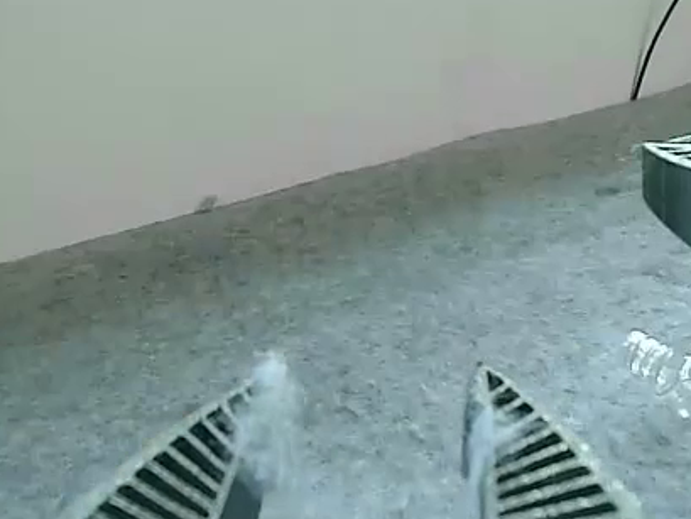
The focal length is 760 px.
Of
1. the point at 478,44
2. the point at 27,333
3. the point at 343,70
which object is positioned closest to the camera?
the point at 27,333

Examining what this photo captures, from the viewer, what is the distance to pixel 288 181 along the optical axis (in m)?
0.509

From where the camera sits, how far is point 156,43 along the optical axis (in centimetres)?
42.7

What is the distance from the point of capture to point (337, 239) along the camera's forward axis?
0.438m

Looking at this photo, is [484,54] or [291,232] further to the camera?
[484,54]

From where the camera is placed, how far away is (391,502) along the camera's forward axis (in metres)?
0.259

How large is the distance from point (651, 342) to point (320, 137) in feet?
0.834

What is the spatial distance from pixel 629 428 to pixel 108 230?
1.007 ft

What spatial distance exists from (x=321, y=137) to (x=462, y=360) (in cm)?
22.8

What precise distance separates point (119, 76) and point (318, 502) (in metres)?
0.274

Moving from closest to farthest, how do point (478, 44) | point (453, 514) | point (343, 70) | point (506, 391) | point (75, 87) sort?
point (506, 391), point (453, 514), point (75, 87), point (343, 70), point (478, 44)

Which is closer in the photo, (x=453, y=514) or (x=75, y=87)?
(x=453, y=514)

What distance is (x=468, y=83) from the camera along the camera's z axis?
56.1cm

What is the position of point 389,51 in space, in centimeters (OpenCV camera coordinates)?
(2.9, -13.8, 51.4)

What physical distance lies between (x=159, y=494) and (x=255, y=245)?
335 mm

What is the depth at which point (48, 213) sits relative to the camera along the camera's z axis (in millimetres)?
430

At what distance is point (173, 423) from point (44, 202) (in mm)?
195

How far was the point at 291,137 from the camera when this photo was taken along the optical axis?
49.7 cm

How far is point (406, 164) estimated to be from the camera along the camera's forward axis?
0.537 meters

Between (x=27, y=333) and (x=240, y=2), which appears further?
(x=240, y=2)

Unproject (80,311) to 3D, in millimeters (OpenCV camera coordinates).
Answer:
(-133, 26, 375)

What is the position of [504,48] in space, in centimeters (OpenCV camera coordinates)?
(11.5, -15.3, 56.6)

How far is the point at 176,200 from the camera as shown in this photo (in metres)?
0.470
